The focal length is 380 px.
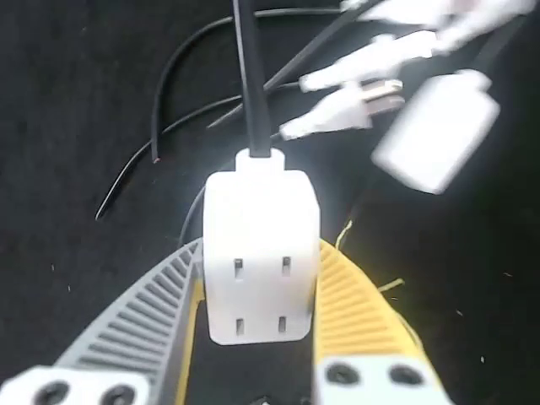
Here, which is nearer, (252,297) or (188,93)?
(252,297)

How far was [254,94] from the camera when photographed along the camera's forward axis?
0.12 metres

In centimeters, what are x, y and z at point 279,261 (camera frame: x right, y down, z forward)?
(0.5, 1.8, 10.8)

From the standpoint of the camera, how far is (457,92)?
162 millimetres

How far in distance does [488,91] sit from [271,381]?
0.648 feet

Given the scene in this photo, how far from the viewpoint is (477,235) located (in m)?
0.21

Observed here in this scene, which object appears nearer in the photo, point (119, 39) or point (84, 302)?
point (119, 39)

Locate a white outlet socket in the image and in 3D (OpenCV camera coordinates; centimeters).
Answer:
(259, 252), at (0.0, 1.5, 10.7)

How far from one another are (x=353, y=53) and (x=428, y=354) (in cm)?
17.6

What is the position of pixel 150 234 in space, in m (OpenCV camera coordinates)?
(-0.059, 0.020, 0.206)

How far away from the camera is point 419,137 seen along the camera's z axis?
0.17 metres

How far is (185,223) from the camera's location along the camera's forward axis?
8.01 inches

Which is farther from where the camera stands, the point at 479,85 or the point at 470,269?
the point at 470,269

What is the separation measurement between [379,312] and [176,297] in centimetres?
5.1

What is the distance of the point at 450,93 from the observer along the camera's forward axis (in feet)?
0.53

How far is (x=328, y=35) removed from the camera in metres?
0.17

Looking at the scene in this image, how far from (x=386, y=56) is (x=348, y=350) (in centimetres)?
12.4

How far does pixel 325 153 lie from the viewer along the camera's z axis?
0.19m
